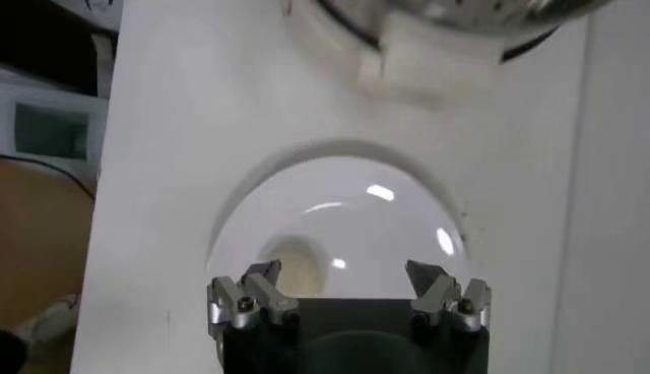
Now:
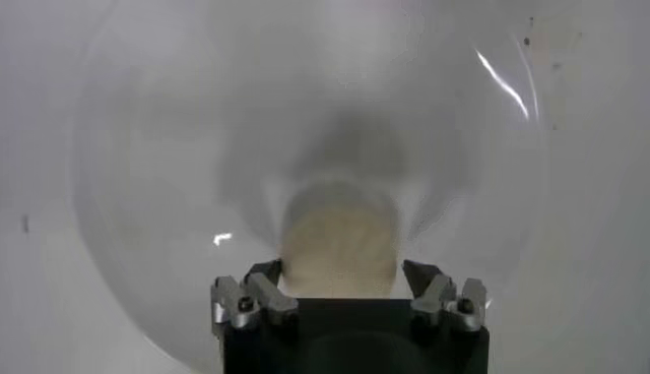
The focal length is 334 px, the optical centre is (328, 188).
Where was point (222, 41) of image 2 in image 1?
[290, 213]
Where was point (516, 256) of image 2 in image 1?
hidden
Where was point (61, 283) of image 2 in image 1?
[185, 349]
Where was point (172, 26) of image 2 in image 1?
[263, 207]
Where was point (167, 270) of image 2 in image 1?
hidden
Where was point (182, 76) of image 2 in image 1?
[266, 232]
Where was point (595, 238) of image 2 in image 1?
[514, 333]
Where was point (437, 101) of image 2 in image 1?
[413, 247]
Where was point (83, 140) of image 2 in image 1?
[207, 267]
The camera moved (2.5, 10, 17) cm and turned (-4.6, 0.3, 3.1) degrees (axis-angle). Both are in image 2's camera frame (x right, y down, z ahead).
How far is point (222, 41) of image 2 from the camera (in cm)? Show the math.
Same point in image 1: (290, 213)
Lens distortion: small
Without the rotation = (290, 213) rotated by (4.6, -0.3, -3.1) degrees = (289, 188)
Disparity in y = 188 - 41 = 147 px
Pixels from centre = 188 - 188 = 0 px
Depth = (focal length * move down - pixels from centre * move ahead) / disparity = (334 * 10 - 0 * 17) / 147 = (3340 - 0) / 147 = 3340 / 147 = 22.7 cm
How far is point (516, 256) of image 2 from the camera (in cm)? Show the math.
Same point in image 1: hidden, so can't triangulate
Estimated depth: about 26.9 cm
